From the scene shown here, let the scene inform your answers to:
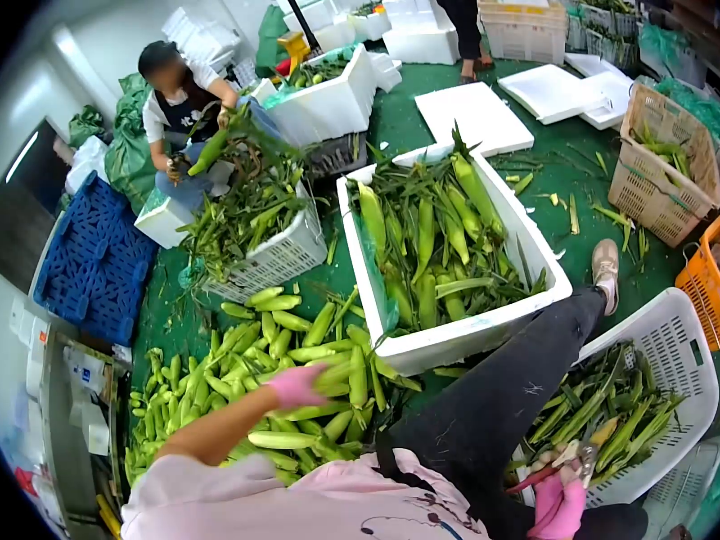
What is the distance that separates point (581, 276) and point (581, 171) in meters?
0.556

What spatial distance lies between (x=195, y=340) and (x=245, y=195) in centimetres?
83.0

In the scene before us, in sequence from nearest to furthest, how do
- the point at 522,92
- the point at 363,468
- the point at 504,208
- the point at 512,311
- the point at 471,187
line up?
1. the point at 363,468
2. the point at 512,311
3. the point at 504,208
4. the point at 471,187
5. the point at 522,92

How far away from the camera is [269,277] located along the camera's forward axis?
43.39 inches

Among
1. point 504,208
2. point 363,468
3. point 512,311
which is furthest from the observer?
point 504,208

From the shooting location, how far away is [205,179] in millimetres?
1200

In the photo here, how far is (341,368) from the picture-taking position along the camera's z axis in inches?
22.36

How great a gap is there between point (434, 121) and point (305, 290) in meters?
1.011

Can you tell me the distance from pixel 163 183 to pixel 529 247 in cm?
146.2

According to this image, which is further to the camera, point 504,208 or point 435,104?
point 435,104

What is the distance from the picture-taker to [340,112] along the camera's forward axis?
1.181 metres

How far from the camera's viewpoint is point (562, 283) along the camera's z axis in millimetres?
474

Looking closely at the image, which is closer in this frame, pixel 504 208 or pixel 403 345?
pixel 403 345

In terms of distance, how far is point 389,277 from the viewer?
83.3 cm

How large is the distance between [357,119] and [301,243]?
2.276 ft

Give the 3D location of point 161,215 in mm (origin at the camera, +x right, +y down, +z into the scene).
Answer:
(-1015, -269, 1123)

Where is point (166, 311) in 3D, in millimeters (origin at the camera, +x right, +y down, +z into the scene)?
(-1278, 273, 1476)

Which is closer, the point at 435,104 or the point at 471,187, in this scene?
the point at 471,187

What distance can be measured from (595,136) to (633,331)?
1.051 meters

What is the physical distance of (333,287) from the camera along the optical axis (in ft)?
3.522

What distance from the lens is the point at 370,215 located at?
770 mm

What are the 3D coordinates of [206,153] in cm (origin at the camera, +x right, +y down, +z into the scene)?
(-52.2, -38.3, 76.3)

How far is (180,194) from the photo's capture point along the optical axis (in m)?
1.118
